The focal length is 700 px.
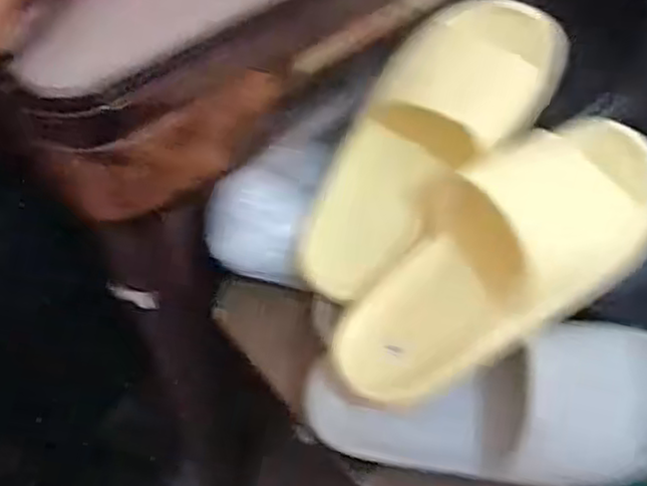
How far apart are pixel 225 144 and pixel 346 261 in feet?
0.41

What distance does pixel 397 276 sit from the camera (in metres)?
0.50

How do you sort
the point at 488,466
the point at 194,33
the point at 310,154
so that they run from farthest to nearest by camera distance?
the point at 310,154 > the point at 488,466 > the point at 194,33

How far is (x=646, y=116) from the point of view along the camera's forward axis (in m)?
0.50

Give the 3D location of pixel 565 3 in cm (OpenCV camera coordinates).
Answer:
(17.9, -17.7, 52.5)

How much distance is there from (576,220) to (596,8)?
17.9 cm

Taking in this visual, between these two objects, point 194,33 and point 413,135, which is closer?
point 194,33

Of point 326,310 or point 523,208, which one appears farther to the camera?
point 326,310

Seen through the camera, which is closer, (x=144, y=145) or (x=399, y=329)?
(x=144, y=145)

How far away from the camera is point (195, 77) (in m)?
0.42

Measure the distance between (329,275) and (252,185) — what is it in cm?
8.9

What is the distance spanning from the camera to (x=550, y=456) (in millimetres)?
472

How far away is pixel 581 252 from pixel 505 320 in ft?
0.21

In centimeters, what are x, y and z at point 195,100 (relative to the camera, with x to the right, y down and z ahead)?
(-7.9, -8.7, 42.7)

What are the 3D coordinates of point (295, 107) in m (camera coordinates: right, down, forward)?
(-0.020, -0.096, 0.499)

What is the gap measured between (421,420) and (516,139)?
0.20m

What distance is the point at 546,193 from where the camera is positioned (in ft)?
1.46

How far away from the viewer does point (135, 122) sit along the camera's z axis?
1.346ft

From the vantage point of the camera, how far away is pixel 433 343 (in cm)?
47.1

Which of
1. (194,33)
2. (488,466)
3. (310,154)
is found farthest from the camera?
(310,154)

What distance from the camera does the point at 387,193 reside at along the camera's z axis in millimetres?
506

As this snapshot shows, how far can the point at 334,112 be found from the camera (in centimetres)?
52.0

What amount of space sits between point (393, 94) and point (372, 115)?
0.02 meters
